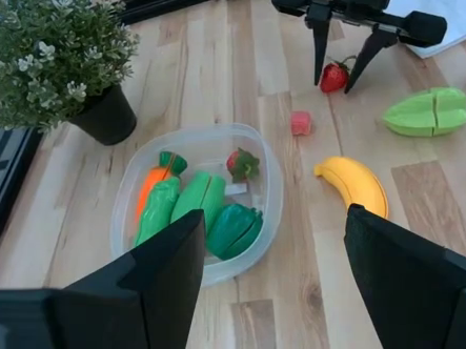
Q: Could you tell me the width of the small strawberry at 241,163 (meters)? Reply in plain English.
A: It's about 0.034 m across.
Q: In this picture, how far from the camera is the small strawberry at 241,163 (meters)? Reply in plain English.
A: Estimated at 0.359 m.
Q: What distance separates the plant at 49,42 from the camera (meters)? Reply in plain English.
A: 0.343 m, roughly.
